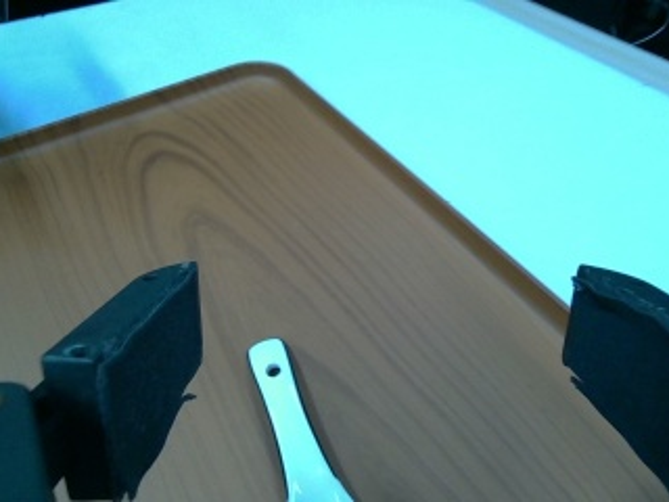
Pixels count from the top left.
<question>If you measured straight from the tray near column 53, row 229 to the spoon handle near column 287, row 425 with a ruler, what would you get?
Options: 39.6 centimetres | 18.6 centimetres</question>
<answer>18.6 centimetres</answer>
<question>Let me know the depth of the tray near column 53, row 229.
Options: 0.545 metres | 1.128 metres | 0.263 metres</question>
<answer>0.263 metres</answer>
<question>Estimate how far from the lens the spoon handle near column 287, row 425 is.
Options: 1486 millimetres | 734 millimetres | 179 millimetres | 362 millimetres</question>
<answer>179 millimetres</answer>
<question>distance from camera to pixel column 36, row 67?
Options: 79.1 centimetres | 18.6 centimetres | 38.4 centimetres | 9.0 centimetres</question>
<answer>38.4 centimetres</answer>
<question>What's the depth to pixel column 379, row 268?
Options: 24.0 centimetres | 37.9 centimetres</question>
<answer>24.0 centimetres</answer>
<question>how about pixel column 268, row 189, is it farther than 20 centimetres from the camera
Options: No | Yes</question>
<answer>Yes</answer>
